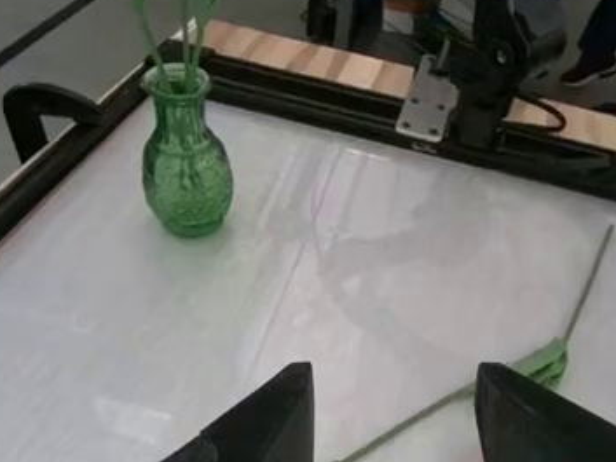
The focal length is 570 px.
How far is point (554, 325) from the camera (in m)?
0.472
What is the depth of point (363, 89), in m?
0.664
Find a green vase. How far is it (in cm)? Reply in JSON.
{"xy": [189, 180], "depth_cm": 44.6}
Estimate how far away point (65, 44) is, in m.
2.377
